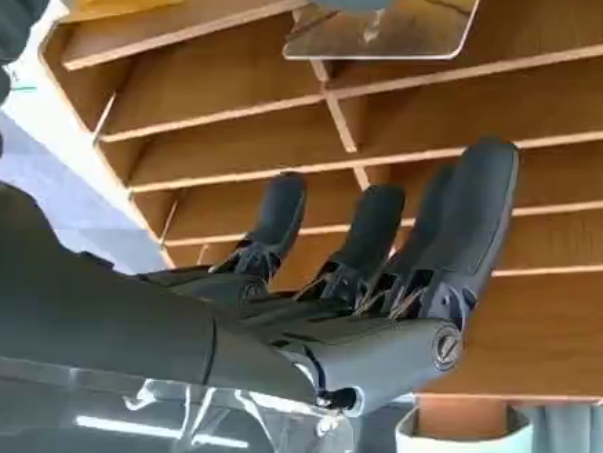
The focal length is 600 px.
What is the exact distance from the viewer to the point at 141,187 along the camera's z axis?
0.892ft

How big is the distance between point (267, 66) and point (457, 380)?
0.162 meters

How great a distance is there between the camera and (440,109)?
0.679 ft

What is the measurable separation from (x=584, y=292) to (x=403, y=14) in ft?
0.543

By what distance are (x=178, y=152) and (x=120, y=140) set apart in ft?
0.084

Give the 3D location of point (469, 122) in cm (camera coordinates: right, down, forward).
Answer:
(5.8, -3.6, 19.9)

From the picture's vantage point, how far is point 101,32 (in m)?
0.232

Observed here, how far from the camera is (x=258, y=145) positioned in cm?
24.5

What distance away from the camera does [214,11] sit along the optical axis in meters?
0.200

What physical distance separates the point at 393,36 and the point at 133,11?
4.44 inches

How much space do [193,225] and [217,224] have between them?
1.4cm

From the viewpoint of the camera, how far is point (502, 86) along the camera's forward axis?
0.197m

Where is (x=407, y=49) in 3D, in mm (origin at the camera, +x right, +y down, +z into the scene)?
(28, -47, 155)

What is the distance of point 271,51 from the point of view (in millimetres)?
227

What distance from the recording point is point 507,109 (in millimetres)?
193

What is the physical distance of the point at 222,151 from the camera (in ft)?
0.837

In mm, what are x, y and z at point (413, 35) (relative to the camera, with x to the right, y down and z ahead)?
(30, -51, 155)

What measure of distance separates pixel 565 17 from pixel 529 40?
1.2 centimetres
